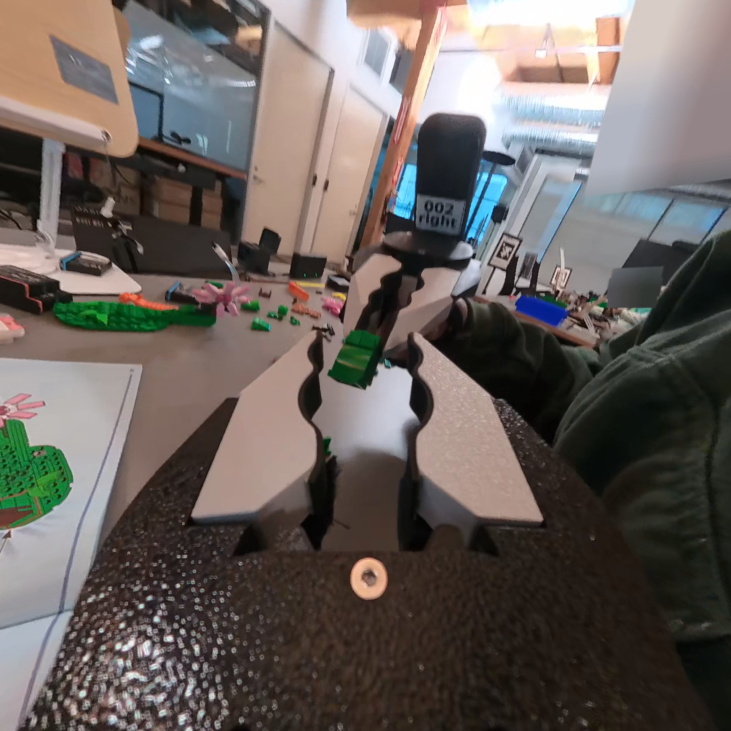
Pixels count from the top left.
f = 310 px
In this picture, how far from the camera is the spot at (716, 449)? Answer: ~13.8 cm.
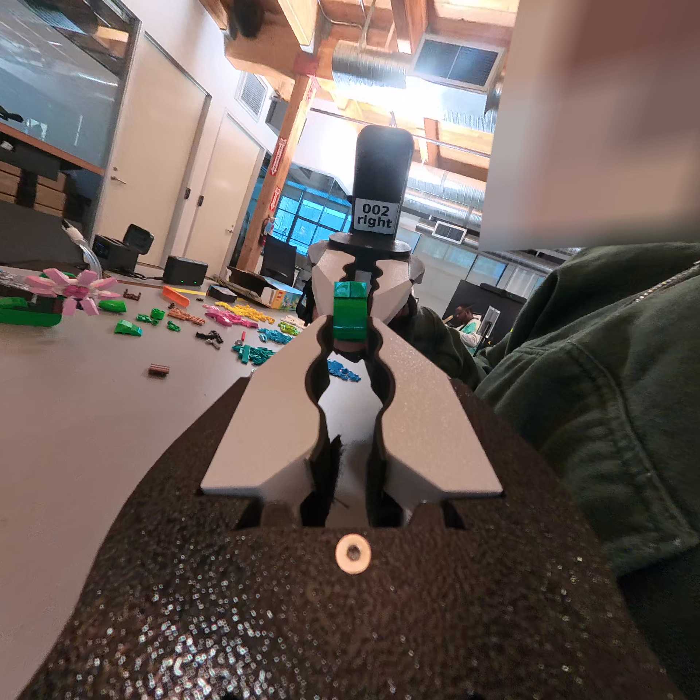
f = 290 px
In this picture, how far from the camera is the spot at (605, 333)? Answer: ~16.1 cm.
